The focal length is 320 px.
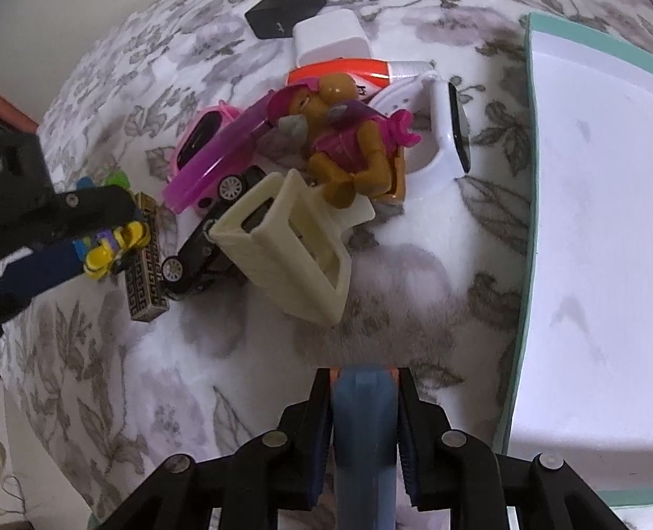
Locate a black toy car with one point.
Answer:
(201, 254)

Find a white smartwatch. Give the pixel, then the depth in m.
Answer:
(450, 134), 0.106 m

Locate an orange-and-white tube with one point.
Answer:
[348, 67]

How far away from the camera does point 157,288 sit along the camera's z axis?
15.9 cm

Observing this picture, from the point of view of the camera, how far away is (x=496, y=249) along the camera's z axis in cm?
11.9

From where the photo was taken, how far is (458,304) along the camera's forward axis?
11.9 centimetres

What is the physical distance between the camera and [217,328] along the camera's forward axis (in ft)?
0.493

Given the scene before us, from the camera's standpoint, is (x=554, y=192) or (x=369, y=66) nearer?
(x=554, y=192)

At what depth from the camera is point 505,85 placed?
13.6cm

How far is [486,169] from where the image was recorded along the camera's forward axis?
0.422 ft

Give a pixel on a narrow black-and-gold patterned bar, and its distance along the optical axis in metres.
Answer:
[146, 264], 0.159 metres

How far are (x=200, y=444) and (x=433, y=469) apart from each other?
125mm

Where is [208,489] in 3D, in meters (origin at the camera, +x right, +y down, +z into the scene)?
(-0.030, 0.053, 0.061)

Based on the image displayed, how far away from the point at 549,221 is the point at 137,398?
234 millimetres

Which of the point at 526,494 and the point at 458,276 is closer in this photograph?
the point at 526,494

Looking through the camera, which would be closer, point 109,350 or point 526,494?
point 526,494

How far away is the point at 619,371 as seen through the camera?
8.6 centimetres

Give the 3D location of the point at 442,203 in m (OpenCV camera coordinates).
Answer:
(0.049, -0.027, 0.131)

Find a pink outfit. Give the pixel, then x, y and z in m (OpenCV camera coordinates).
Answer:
[353,143], at (0.009, -0.043, 0.107)

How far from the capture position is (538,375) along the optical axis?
99mm

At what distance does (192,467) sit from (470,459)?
68 millimetres

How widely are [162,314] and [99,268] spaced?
56 millimetres

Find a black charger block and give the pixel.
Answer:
[287, 8]
